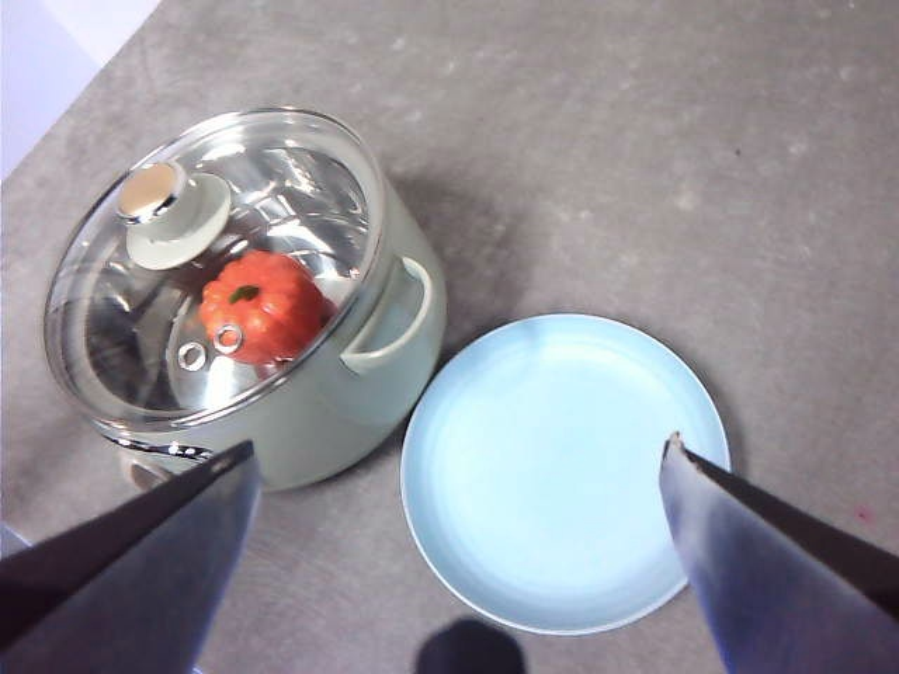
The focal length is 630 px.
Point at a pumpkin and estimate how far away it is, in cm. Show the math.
Position in the image: (260, 305)
Endpoints: (220, 350), (306, 269)
Size in the image = √((306 − 220)² + (350 − 269)²) = 118 px
True size ≈ 7.7 cm
Distance = focal length × true size / size in the image = 630 × 7.7 / 118 = 41.1 cm
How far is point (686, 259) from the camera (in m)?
0.453
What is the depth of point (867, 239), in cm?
42.0
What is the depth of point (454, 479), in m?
0.420
